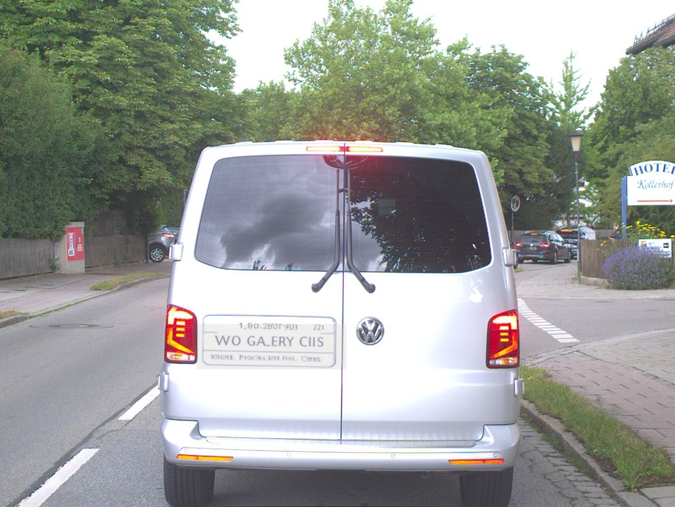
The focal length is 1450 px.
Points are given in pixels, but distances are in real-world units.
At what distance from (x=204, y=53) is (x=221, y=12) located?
7.21ft

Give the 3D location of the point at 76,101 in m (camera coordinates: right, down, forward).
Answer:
(-7.23, -4.18, 39.86)

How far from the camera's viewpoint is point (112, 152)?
4449 centimetres

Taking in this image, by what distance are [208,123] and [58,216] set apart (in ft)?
24.2

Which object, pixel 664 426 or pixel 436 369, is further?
pixel 664 426

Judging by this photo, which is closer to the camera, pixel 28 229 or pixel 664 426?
pixel 664 426

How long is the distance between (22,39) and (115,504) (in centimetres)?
3346

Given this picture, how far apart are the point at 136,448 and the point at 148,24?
39469mm

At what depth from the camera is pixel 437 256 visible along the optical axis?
22.8 ft

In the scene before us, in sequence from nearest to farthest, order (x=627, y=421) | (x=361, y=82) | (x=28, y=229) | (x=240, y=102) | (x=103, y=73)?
(x=627, y=421) < (x=28, y=229) < (x=103, y=73) < (x=240, y=102) < (x=361, y=82)

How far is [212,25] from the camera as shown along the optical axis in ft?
161

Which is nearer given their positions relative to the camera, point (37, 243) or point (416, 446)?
point (416, 446)

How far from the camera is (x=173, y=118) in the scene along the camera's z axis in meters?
46.3

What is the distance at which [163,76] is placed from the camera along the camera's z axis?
152 ft

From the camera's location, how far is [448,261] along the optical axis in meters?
6.91

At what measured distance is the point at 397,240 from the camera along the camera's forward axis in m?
6.95

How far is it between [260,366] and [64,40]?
39.1m

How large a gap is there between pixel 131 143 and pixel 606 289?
58.0 feet

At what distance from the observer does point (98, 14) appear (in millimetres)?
45315

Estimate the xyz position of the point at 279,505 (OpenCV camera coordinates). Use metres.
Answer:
(-0.30, 1.29, 7.49)

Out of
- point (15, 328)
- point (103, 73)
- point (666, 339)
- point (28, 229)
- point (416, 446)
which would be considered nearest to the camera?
point (416, 446)

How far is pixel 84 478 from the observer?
8842 mm

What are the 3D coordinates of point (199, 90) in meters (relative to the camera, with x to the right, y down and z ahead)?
(-4.37, -5.12, 45.76)
